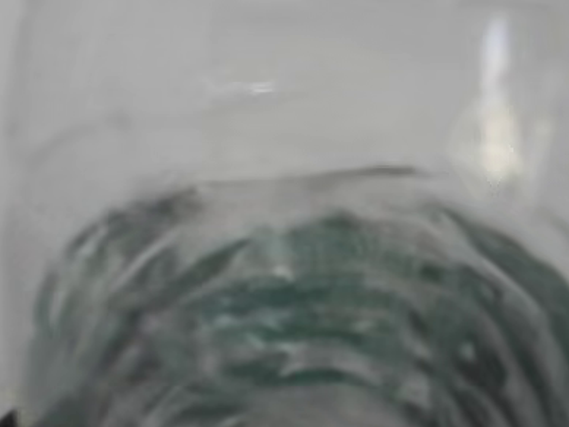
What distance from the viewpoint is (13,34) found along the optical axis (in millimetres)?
384

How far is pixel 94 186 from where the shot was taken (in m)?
0.282

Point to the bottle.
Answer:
(340, 265)

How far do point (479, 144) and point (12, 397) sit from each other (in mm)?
226

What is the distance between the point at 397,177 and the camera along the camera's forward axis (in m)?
0.298

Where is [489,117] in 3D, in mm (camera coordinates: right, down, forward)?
(101, -47, 351)

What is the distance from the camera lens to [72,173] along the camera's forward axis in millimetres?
289

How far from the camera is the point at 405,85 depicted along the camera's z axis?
1.223 ft

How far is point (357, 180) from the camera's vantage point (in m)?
0.293

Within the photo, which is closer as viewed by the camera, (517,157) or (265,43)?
(517,157)

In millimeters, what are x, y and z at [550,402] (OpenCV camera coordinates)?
(33, 23, 91)

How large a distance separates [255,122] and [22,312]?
0.147 meters

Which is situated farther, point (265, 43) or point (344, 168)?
point (265, 43)

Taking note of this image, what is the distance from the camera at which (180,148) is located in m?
0.309

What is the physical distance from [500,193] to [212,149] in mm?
123

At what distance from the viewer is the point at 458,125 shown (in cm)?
34.4
